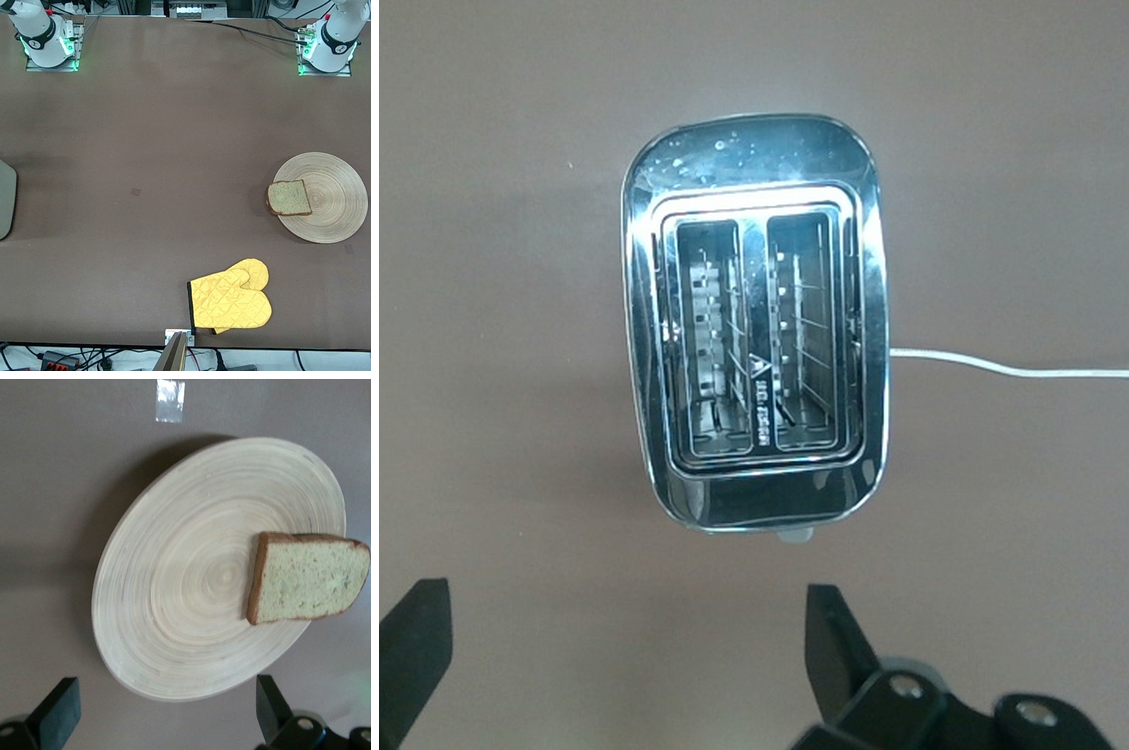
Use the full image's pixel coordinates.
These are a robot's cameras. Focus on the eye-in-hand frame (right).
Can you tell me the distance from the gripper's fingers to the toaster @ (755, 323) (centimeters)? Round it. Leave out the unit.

23

